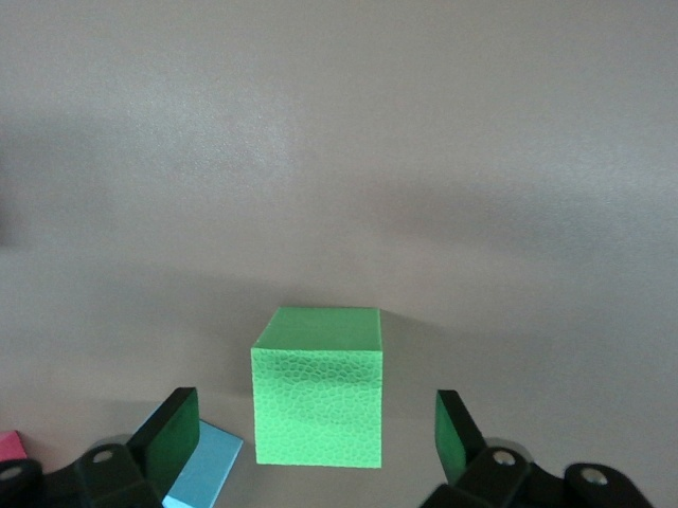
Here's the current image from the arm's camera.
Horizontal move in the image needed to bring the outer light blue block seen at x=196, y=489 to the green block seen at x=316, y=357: right.
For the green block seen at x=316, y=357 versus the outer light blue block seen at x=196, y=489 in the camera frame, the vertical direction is up.
